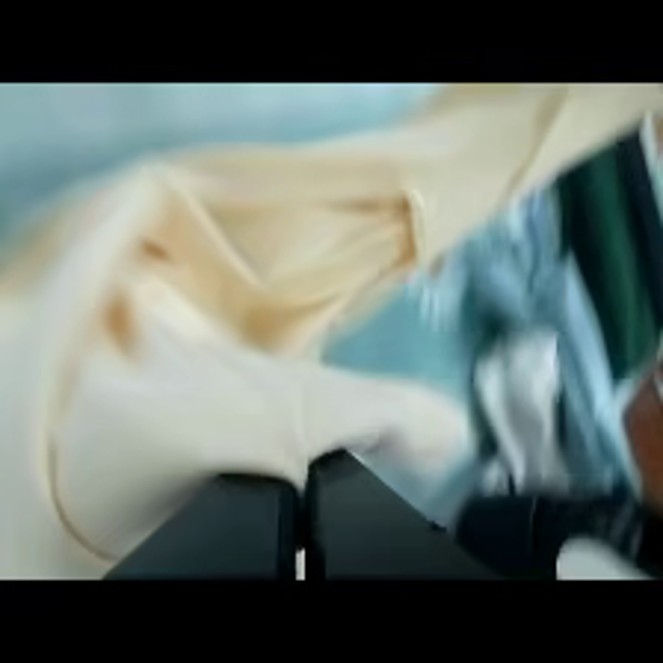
Operator: What distance separates the spot at pixel x=220, y=140 from the spot at pixel x=149, y=149 in mm? Roughly is fine.
Robot: 58 mm
Operator: What's the depth of the spot at pixel x=149, y=149 in this frame in mm? Roughly is fine.
Robot: 476 mm
Operator: Any idea how far the spot at pixel x=108, y=119 is from the spot at pixel x=205, y=119 in mm? Roughly is fine.
Robot: 77 mm
Operator: what depth is the spot at pixel x=220, y=140 at
Give it in mm. Roughly is fine.
Robot: 511 mm
Operator: From this vantage point, how far off is the spot at pixel x=205, y=119 in mm? Roughly is fine.
Robot: 511 mm
